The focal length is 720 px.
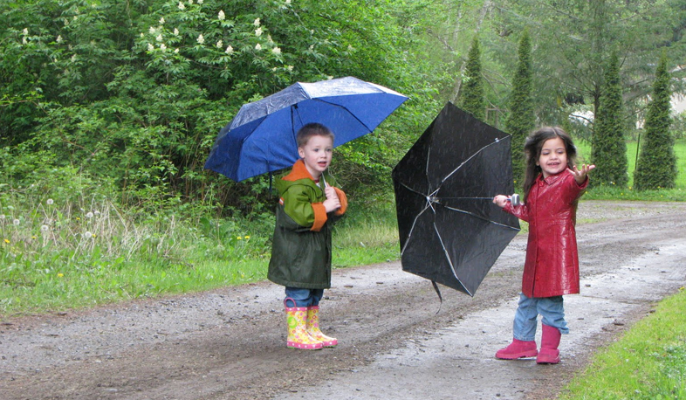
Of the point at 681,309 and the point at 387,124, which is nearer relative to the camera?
the point at 681,309

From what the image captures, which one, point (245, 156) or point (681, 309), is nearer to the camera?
point (245, 156)

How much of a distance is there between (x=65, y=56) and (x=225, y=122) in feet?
11.9

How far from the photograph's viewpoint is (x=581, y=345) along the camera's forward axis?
5.71 meters

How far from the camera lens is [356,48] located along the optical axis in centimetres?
1270

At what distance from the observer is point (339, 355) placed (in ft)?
17.2

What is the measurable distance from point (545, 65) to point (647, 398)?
30.5 m

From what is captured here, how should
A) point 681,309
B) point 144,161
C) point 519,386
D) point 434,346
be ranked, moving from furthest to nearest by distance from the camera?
1. point 144,161
2. point 681,309
3. point 434,346
4. point 519,386

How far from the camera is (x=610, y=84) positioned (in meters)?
28.8

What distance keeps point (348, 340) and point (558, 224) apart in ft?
6.18

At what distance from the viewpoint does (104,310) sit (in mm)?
6578

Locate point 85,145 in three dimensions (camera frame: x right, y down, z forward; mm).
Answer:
(-4223, -896, 11750)

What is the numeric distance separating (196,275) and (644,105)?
31.9 meters

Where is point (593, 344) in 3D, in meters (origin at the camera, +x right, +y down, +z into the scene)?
(2.01, 1.16, 5.74)

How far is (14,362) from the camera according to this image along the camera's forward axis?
4.82 m

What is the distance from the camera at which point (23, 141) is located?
43.2 ft

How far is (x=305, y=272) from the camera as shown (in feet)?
16.8

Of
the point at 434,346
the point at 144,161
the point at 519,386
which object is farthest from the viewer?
the point at 144,161

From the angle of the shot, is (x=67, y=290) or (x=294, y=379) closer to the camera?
(x=294, y=379)

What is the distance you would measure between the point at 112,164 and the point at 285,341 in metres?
7.02

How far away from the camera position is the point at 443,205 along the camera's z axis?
5.14 meters

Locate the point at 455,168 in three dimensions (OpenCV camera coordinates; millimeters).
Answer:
(806, -223, 5137)

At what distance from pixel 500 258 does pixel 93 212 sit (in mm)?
5993
